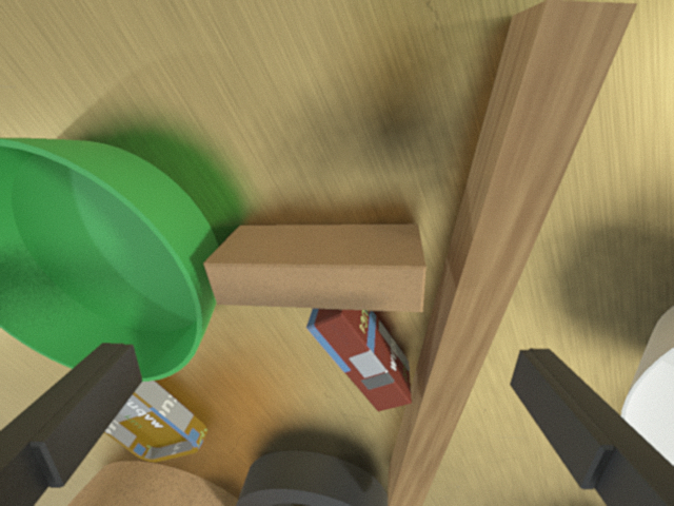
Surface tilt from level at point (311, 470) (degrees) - 90 deg
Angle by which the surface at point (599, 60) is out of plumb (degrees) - 90 deg
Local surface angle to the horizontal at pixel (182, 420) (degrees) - 90 deg
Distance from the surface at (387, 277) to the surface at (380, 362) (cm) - 5 centimetres
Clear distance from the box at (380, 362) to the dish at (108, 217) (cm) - 4 centimetres
